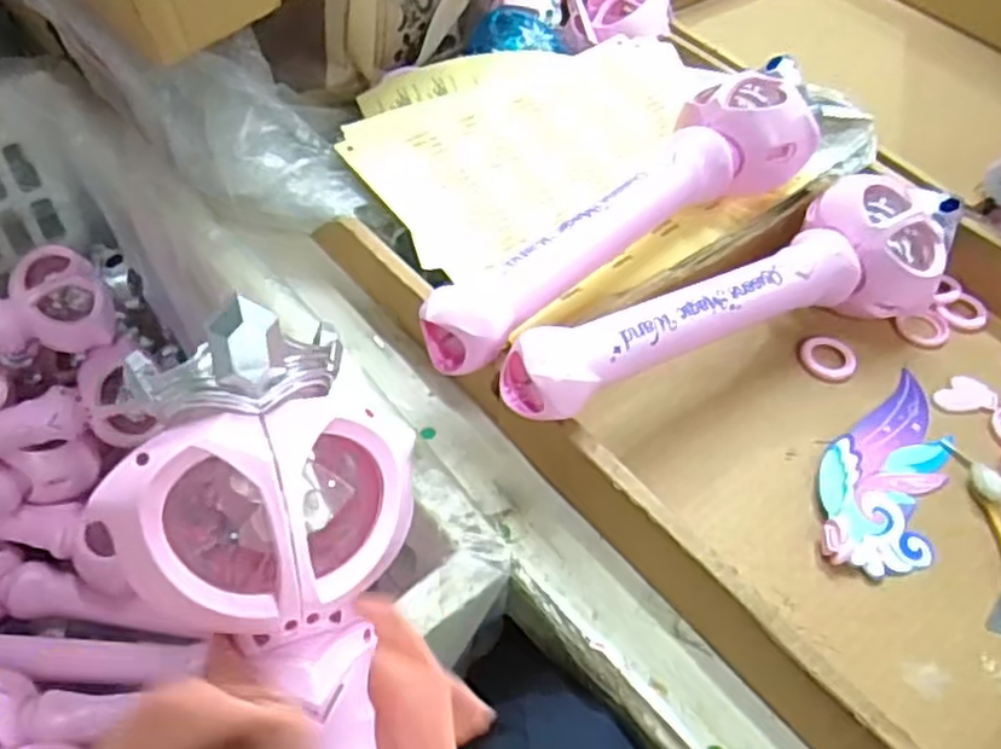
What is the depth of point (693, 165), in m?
0.51
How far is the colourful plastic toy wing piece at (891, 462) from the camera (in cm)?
50.9
